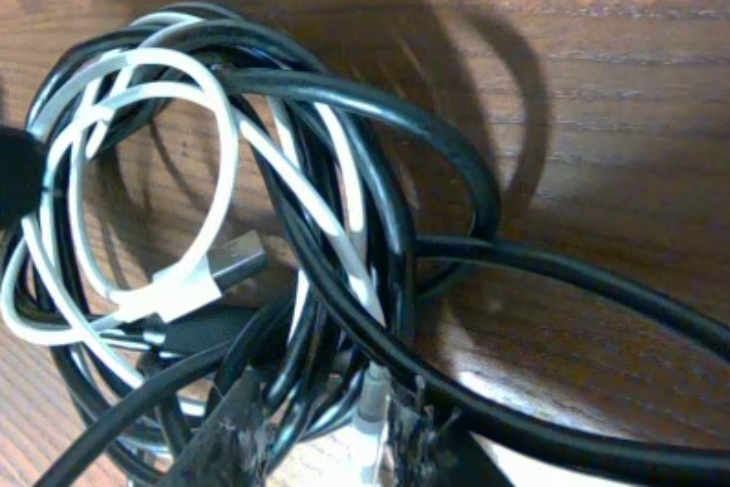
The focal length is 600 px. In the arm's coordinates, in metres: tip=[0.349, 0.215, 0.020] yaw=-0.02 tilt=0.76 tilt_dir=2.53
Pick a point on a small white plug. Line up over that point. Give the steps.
Small white plug: pixel (370, 418)
Where the gripper would land: (344, 415)
Offset right in the image ~ 0.006 m
Offset up in the image ~ 0.000 m
Image right, in the arm's axes = (cos(yaw), sin(yaw)) = (cos(-0.02), sin(-0.02)) = (1.000, -0.020)
Image up, in the arm's axes = (-sin(yaw), cos(yaw)) = (0.020, 1.000)
Move = offset right * image right + offset up * image up = 0.006 * (1.000, -0.020) + 0.000 * (0.020, 1.000) = (0.006, 0.000) m
Goal = tip + move = (0.349, 0.215) + (0.006, 0.000) = (0.355, 0.215) m
Length of the move = sqrt(0.006**2 + 0.000**2) = 0.006 m
Lined up to begin with (within 0.02 m)? 0.006 < 0.02, so yes
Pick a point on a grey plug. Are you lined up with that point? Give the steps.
Grey plug: pixel (231, 268)
Where the gripper would land: (344, 415)
Offset right in the image ~ -0.038 m
Offset up in the image ~ 0.021 m
Image right, in the arm's axes = (cos(yaw), sin(yaw)) = (cos(-0.02), sin(-0.02)) = (1.000, -0.020)
Image up, in the arm's axes = (-sin(yaw), cos(yaw)) = (0.020, 1.000)
Move = offset right * image right + offset up * image up = -0.038 * (1.000, -0.020) + 0.021 * (0.020, 1.000) = (-0.038, 0.022) m
Goal = tip + move = (0.349, 0.215) + (-0.038, 0.022) = (0.311, 0.237) m
Length of the move = sqrt((-0.038)**2 + 0.022**2) = 0.044 m
Lined up (within 0.02 m)? 0.044 >= 0.02, so no
